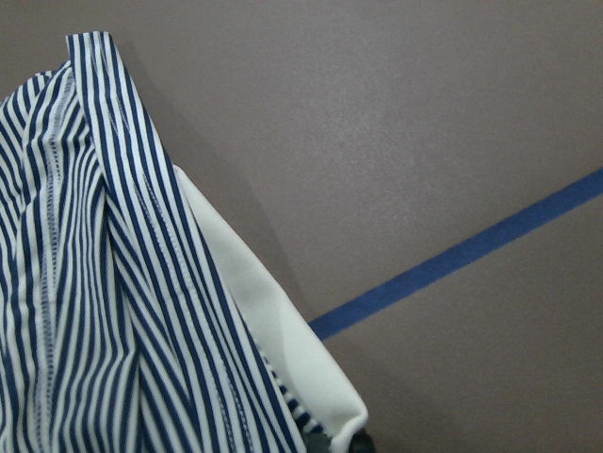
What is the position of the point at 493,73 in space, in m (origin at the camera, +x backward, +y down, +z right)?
(-0.222, -0.078, 0.097)

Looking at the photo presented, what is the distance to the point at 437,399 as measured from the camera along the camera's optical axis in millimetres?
169

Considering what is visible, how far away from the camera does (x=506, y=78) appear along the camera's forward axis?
21.9 centimetres

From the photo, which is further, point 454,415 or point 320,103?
point 320,103

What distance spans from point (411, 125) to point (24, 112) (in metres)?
0.21

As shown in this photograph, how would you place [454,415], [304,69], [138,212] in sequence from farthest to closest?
[304,69] > [138,212] > [454,415]

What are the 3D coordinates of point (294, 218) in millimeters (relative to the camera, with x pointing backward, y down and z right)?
(-213, -3, -4)

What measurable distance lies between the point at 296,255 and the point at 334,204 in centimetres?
3.1

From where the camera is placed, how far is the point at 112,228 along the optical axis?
20.1 cm

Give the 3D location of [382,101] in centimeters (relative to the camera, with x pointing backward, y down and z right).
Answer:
(-23.0, -6.5, 4.2)

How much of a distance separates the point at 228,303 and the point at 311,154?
0.292 feet

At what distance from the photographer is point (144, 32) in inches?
11.50

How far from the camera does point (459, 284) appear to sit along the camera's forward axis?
185 mm

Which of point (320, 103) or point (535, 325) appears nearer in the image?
point (535, 325)

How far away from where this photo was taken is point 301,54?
0.836 feet

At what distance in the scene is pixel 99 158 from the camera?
216mm

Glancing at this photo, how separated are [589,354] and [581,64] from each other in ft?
0.46

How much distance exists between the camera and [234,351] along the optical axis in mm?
176

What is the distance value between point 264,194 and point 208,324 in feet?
0.24

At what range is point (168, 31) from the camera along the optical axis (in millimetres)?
287

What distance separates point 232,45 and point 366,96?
0.315 ft

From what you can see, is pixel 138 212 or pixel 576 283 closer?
pixel 576 283

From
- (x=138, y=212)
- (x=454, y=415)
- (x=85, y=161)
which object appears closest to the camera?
(x=454, y=415)
